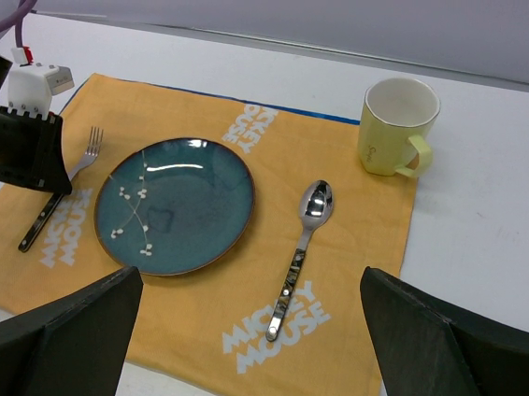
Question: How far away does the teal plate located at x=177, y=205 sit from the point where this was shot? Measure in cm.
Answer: Close to 49.9 centimetres.

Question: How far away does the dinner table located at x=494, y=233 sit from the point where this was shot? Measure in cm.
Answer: Close to 44.7 centimetres.

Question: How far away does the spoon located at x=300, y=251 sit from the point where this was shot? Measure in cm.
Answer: Close to 44.9 centimetres.

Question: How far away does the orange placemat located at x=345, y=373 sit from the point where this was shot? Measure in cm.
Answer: Close to 38.5 centimetres.

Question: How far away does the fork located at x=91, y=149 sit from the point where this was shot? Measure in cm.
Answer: Close to 56.9 centimetres.

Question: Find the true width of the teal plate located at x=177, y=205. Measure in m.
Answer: It measures about 0.211 metres.

